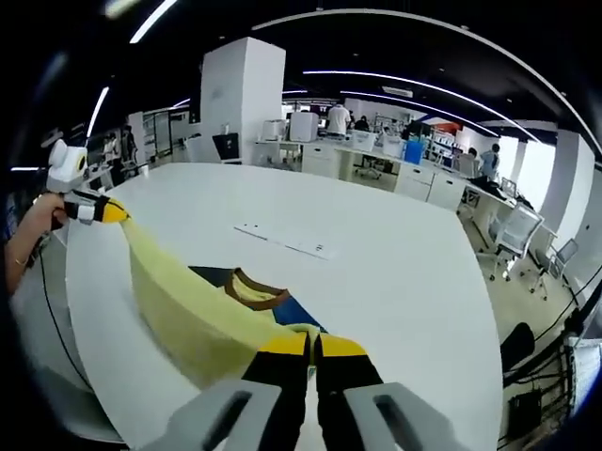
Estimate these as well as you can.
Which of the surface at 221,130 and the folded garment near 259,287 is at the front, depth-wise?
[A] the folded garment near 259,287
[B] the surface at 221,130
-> A
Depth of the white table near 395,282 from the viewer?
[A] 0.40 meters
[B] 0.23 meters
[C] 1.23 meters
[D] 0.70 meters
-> A
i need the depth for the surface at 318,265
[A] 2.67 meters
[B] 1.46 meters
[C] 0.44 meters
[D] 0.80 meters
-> C
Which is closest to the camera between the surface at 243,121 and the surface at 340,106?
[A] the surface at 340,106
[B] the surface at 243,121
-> B
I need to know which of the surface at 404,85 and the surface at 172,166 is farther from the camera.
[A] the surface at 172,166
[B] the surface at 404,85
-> B
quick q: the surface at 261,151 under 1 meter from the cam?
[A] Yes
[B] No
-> B
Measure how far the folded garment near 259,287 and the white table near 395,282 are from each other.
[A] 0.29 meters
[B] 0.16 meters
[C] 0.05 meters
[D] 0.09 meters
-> A
